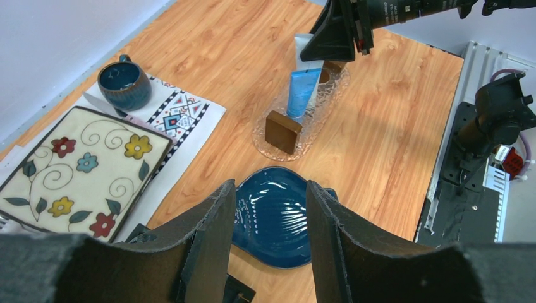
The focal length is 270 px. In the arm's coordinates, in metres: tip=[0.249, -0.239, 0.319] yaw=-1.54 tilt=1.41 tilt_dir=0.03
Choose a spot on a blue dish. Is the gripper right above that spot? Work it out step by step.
Blue dish: pixel (270, 235)
Where the gripper would land: (271, 261)
Gap right in the image ≈ 0.000 m
Gap up in the image ≈ 0.040 m
Image right, in the arm's axes = (cos(yaw), sin(yaw)) = (cos(-1.54), sin(-1.54)) = (0.031, -1.000)
Image up, in the arm's axes = (-sin(yaw), cos(yaw)) = (1.000, 0.031)
Move = gap right × image right + gap up × image up = 0.000 × (0.031, -1.000) + 0.040 × (1.000, 0.031) = (0.040, 0.001) m
Target = tip + move = (0.249, -0.239) + (0.040, 0.001) = (0.289, -0.238) m
Distance to move = √(0.040² + 0.001²) = 0.040 m
Lined up (within 0.02 m)? 0.040 ≥ 0.02, so no
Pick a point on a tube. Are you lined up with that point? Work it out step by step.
Tube: pixel (304, 78)
Where the gripper would land: (271, 261)
Gap right in the image ≈ 0.047 m
Gap up in the image ≈ 0.229 m
Image right, in the arm's axes = (cos(yaw), sin(yaw)) = (cos(-1.54), sin(-1.54)) = (0.031, -1.000)
Image up, in the arm's axes = (-sin(yaw), cos(yaw)) = (1.000, 0.031)
Move = gap right × image right + gap up × image up = 0.047 × (0.031, -1.000) + 0.229 × (1.000, 0.031) = (0.230, -0.040) m
Target = tip + move = (0.249, -0.239) + (0.230, -0.040) = (0.479, -0.279) m
Distance to move = √(0.230² + (-0.040)²) = 0.233 m
Lined up (within 0.02 m)? 0.233 ≥ 0.02, so no
